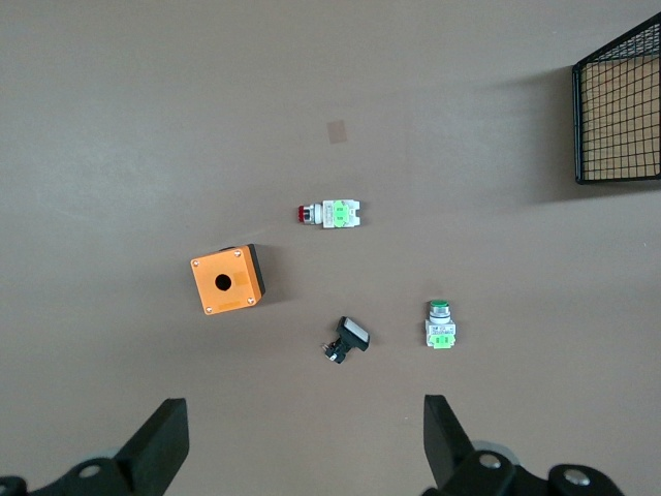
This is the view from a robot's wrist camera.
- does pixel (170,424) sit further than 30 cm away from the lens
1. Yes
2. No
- 2.
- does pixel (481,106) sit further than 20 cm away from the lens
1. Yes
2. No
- 1.
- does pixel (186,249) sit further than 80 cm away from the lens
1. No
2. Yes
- 1.
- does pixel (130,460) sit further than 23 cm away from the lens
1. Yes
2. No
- 2.
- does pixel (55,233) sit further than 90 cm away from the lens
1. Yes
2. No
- 2.
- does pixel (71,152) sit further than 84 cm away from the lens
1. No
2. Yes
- 1.
